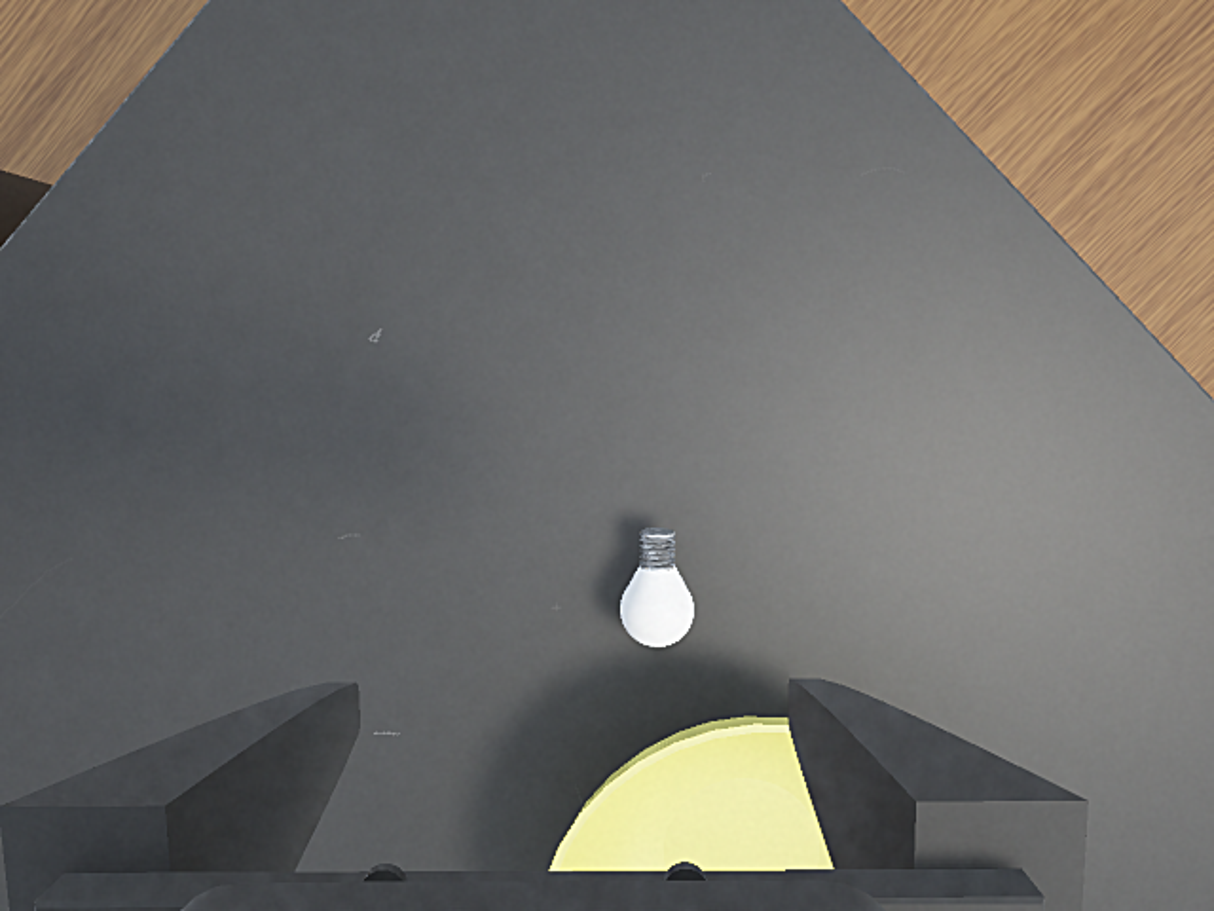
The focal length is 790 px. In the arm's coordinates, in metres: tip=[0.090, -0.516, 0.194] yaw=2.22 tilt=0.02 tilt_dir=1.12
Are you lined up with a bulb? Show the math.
Bulb: at (657, 593)
Spot straight below the gripper: (590, 531)
Offset right in the picture ≈ 0.026 m
Offset up in the picture ≈ -0.019 m
Picture right, in the arm's axes = (cos(yaw), sin(yaw)) = (cos(2.22), sin(2.22)) = (-0.605, 0.797)
Picture up, in the arm's axes = (-sin(yaw), cos(yaw)) = (-0.797, -0.605)
Move = offset right × picture right + offset up × picture up = 0.026 × (-0.605, 0.797) + (-0.019) × (-0.797, -0.605) = (-0.001, 0.032) m
Goal = tip + move = (0.090, -0.516) + (-0.001, 0.032) = (0.089, -0.484) m
Length of the move = √((-0.001)² + 0.032²) = 0.032 m
Lined up (within 0.02 m)? 0.032 ≥ 0.02, so no
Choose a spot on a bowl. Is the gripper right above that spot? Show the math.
Bowl: at (702, 805)
Spot straight below the gripper: (590, 531)
Offset right in the picture ≈ 0.045 m
Offset up in the picture ≈ -0.117 m
Picture right, in the arm's axes = (cos(yaw), sin(yaw)) = (cos(2.22), sin(2.22)) = (-0.605, 0.797)
Picture up, in the arm's axes = (-sin(yaw), cos(yaw)) = (-0.797, -0.605)
Move = offset right × picture right + offset up × picture up = 0.045 × (-0.605, 0.797) + (-0.117) × (-0.797, -0.605) = (0.066, 0.107) m
Goal = tip + move = (0.090, -0.516) + (0.066, 0.107) = (0.156, -0.409) m
Length of the move = √(0.066² + 0.107²) = 0.126 m
Lined up (within 0.02 m)? 0.126 ≥ 0.02, so no
